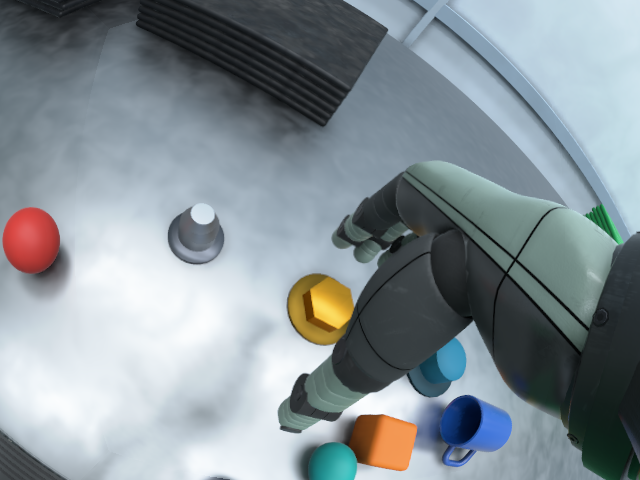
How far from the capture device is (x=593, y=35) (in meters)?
0.81

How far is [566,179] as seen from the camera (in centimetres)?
141.9

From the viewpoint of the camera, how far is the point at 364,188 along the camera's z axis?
54.6 centimetres

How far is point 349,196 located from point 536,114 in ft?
4.61

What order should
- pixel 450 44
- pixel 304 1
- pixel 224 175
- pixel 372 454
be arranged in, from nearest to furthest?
1. pixel 372 454
2. pixel 224 175
3. pixel 304 1
4. pixel 450 44

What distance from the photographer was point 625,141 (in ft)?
3.53

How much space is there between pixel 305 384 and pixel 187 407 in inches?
8.11

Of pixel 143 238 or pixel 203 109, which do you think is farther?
pixel 203 109

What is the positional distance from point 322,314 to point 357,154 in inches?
13.76

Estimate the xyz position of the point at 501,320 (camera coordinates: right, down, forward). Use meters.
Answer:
(0.044, 0.019, 0.065)

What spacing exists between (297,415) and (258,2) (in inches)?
28.24

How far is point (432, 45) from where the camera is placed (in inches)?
47.23

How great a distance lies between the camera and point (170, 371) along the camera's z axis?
0.897 ft

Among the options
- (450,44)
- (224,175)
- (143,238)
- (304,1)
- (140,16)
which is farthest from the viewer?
(450,44)

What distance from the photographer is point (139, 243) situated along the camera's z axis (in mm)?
317

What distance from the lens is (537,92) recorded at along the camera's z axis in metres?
1.13

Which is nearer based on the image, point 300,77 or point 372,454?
point 372,454

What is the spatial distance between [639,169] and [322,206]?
2042mm

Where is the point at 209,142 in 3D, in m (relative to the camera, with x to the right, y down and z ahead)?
(-0.164, -0.145, 0.430)

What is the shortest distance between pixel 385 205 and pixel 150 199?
1.001 feet

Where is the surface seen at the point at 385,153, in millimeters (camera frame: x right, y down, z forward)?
(139, -184, 636)

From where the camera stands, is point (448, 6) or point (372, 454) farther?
point (448, 6)

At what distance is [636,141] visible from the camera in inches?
40.78
